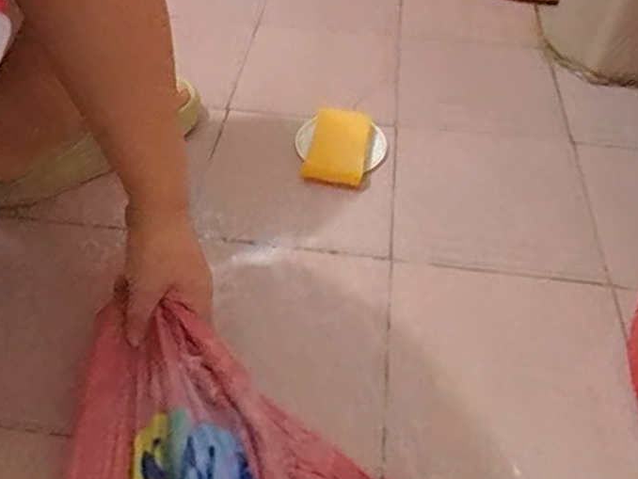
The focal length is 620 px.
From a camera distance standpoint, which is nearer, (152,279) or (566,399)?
(152,279)

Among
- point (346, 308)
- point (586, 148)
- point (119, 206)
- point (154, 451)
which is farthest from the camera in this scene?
point (586, 148)

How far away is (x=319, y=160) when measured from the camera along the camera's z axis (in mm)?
650

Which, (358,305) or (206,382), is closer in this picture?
(206,382)

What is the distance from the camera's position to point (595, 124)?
716 millimetres

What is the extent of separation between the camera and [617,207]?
63.9 cm

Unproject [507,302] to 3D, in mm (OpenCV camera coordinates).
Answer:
(168, 54, 562)

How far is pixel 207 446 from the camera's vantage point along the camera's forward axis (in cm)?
44.2

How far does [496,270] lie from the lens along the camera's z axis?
0.584m

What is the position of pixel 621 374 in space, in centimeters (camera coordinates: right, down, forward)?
(24.2, 10.6, 51.2)

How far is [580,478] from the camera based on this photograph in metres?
0.466

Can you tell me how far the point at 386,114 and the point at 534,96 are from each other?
7.44 inches

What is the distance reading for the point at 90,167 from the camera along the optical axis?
1.956 ft

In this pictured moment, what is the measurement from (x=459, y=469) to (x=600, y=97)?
1.633ft

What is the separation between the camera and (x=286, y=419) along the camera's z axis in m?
0.486

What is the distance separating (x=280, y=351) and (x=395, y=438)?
0.377 feet

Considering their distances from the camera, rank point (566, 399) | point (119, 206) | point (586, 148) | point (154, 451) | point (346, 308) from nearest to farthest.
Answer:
point (154, 451) < point (566, 399) < point (346, 308) < point (119, 206) < point (586, 148)

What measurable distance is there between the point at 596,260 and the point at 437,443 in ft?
0.813

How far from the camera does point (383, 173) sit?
0.660 m

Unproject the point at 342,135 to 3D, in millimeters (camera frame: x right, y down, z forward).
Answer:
(25, -116, 668)

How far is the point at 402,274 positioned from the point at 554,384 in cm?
15.5

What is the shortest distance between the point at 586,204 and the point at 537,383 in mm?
229
